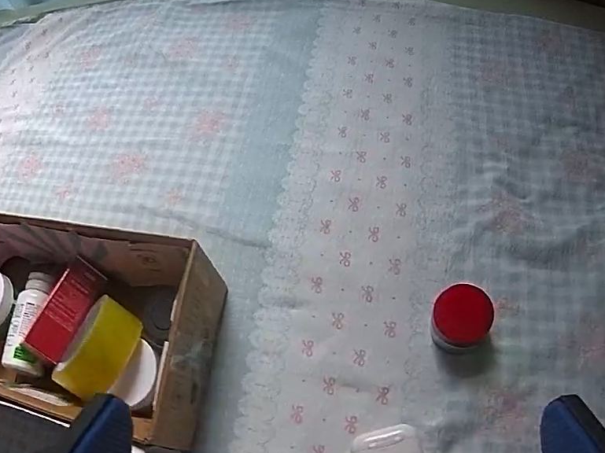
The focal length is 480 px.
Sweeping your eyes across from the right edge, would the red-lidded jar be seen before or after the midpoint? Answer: Before
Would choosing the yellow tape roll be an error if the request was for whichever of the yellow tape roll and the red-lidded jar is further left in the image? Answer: No
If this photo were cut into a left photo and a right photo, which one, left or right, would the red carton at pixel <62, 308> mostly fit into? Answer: Left
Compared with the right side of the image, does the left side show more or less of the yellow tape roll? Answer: More
